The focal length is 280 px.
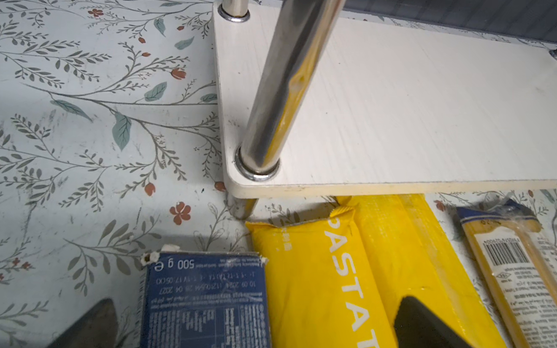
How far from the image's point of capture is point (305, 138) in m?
0.205

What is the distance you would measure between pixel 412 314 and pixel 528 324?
20.9 centimetres

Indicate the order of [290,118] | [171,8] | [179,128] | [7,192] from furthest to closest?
[171,8] → [179,128] → [7,192] → [290,118]

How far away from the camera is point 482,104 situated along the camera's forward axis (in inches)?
11.51

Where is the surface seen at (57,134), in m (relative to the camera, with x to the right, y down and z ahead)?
(-0.183, -0.031, 0.218)

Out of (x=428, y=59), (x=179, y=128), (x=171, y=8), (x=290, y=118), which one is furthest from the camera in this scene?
(x=171, y=8)

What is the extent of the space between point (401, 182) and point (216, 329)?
0.496 ft

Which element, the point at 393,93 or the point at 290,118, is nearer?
the point at 290,118

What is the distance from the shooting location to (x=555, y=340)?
22.7cm

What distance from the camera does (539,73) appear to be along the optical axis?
36.5 cm

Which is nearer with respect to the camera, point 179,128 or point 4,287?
point 4,287

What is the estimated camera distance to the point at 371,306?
19.9 centimetres

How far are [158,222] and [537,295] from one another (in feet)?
0.970

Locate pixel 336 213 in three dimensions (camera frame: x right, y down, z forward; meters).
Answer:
(0.045, 0.028, 0.232)

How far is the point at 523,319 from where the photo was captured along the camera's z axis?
235 millimetres

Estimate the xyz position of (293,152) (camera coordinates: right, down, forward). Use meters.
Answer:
(0.009, -0.015, 0.196)

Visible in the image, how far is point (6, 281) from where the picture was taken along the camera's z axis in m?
0.166

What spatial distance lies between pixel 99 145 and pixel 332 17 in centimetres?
21.2

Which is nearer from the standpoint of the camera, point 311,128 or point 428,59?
point 311,128

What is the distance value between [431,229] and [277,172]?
145mm

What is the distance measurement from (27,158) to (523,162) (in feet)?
1.334

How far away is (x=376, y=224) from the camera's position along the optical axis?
0.235m

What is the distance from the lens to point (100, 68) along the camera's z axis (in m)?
0.262
